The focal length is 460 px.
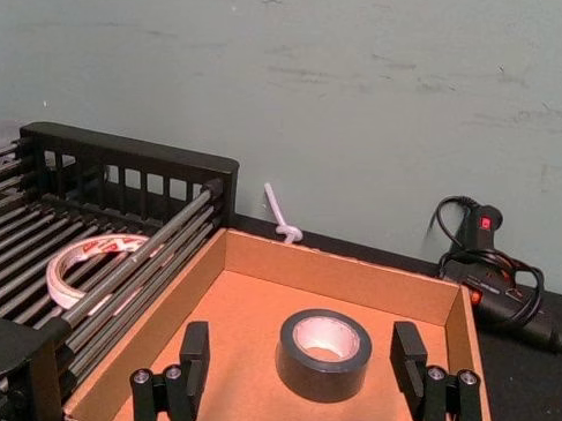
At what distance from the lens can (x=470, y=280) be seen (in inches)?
13.85

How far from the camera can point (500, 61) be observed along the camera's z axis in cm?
37.0

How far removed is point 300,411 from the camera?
271 millimetres

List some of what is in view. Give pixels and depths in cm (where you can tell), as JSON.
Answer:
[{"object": "silver tape", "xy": [326, 352]}, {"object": "brown box", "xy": [343, 275], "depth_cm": 36.6}]

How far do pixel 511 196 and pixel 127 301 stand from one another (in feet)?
1.10

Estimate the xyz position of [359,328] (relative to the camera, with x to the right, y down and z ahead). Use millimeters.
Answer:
(52, 78, 303)

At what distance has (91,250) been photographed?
0.37 m

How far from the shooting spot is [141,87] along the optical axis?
49.0cm

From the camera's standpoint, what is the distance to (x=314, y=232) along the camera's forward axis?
1.593 ft

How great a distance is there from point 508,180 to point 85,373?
36.4 centimetres

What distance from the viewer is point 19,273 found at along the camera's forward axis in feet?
1.17

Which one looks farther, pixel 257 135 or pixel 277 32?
pixel 257 135

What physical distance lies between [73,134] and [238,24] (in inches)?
7.29

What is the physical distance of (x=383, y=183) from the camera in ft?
1.45

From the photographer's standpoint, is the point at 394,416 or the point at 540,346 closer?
the point at 394,416

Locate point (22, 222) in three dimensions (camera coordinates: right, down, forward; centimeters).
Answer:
(-23.5, 1.0, 41.3)

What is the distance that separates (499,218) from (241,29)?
0.964 ft

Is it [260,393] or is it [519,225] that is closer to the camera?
[260,393]
